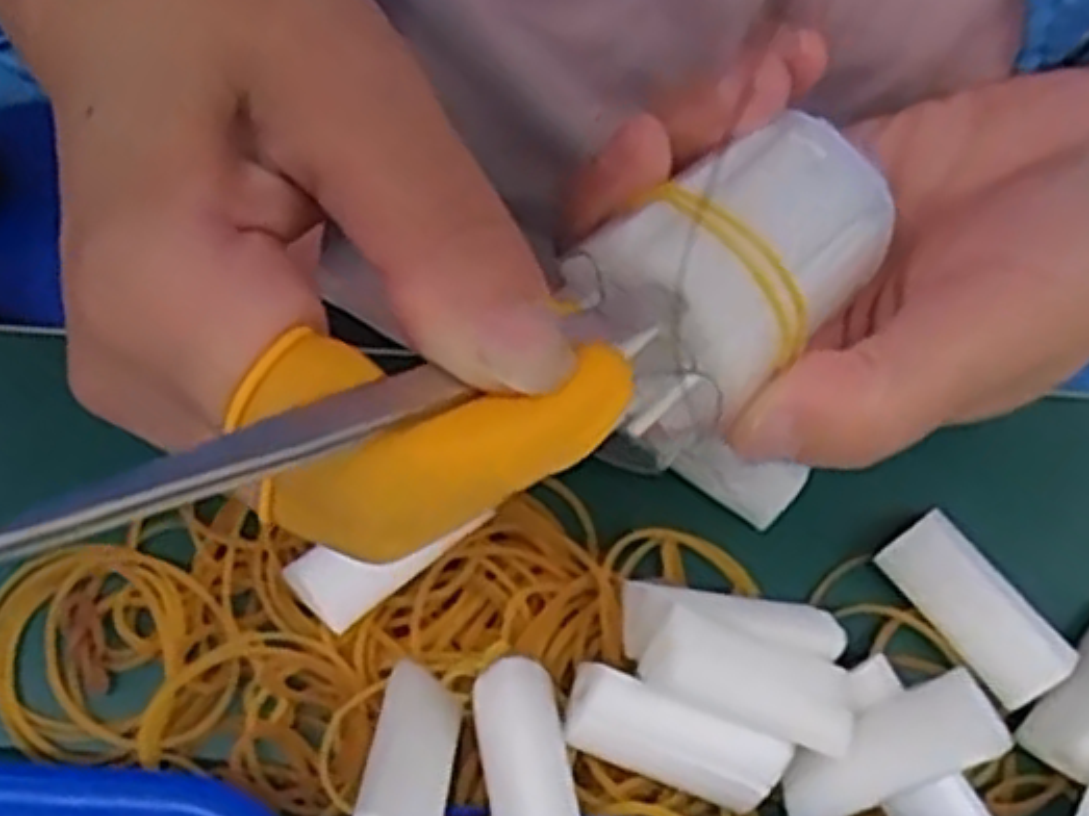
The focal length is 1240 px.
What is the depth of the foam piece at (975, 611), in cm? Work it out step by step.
Edge pixels: (907, 528), (1050, 690)
True size ≈ 5.0 cm
Apparent size = sqrt((1050 - 907)^2 + (690 - 528)^2) = 216 px
Depth = focal length * true size / apparent size = 1240 * 5.0 / 216 = 28.7 cm
